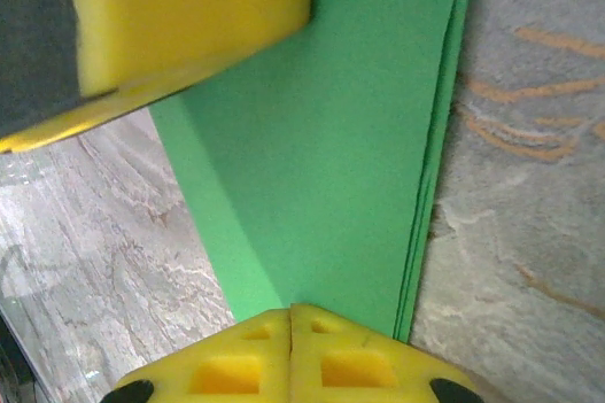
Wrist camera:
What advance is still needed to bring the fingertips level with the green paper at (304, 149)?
about 0.3 in
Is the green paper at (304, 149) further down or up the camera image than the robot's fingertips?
up
